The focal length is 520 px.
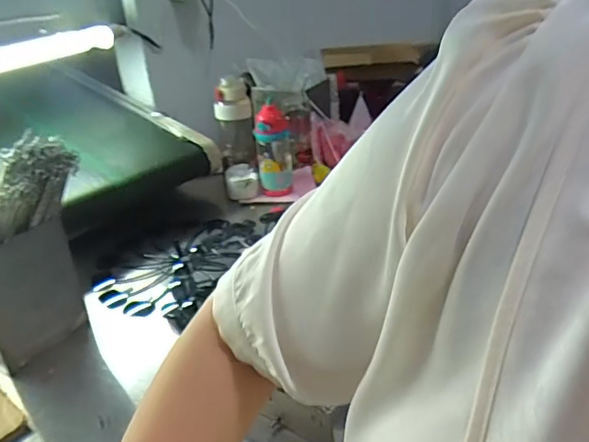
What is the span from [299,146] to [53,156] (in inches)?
25.07

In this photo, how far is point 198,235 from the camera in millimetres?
1058

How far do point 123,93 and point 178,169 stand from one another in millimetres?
345

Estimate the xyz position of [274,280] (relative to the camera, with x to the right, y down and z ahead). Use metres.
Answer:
(-0.012, 0.036, 0.308)

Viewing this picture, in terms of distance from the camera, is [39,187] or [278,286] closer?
[278,286]

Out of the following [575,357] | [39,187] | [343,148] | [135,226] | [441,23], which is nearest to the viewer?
[575,357]

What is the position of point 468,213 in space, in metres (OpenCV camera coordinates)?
(0.071, -0.003, 0.216)

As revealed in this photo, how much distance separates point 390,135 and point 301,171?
976mm

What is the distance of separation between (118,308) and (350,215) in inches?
27.91

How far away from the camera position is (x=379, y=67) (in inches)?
61.77

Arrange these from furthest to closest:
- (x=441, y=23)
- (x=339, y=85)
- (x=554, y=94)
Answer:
1. (x=441, y=23)
2. (x=339, y=85)
3. (x=554, y=94)

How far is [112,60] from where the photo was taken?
124.2cm

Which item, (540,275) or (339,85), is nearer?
(540,275)

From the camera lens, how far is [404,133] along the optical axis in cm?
24.5

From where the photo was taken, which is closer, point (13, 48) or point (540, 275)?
point (540, 275)

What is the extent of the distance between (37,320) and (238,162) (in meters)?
0.61

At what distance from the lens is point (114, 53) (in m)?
1.23

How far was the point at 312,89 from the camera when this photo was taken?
136.0cm

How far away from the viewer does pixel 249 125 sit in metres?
1.28

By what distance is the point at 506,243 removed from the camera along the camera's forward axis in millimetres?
209

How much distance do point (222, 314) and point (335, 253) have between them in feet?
0.35

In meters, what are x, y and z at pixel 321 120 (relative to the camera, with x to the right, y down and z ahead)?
(0.066, -0.248, 1.280)

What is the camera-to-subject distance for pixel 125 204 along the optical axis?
1063 millimetres
